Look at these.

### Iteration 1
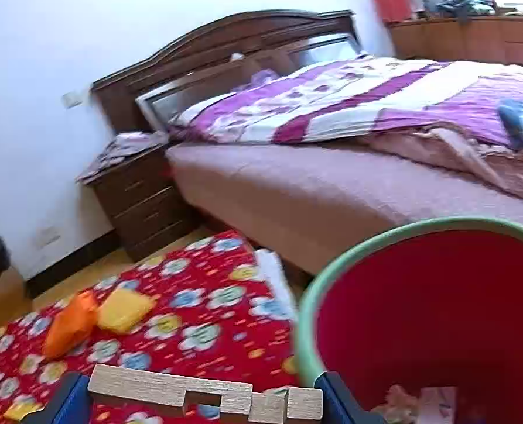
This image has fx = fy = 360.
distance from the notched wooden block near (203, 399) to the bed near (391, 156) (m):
0.87
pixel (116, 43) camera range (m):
1.87
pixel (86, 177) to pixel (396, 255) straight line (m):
1.76

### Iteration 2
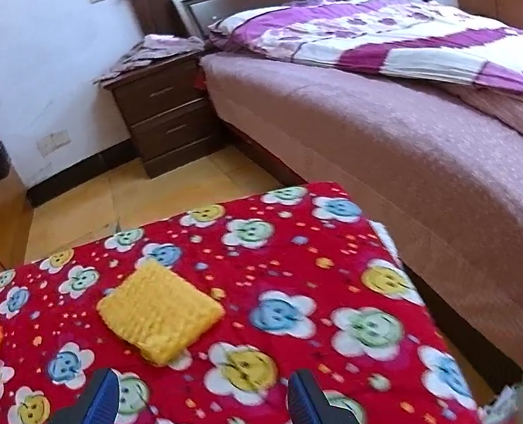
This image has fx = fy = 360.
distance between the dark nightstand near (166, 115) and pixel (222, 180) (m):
0.41
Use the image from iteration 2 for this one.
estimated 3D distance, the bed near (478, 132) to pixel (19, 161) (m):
1.95
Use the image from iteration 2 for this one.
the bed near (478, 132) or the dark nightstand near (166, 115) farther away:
dark nightstand
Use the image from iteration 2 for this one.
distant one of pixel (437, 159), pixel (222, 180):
pixel (222, 180)
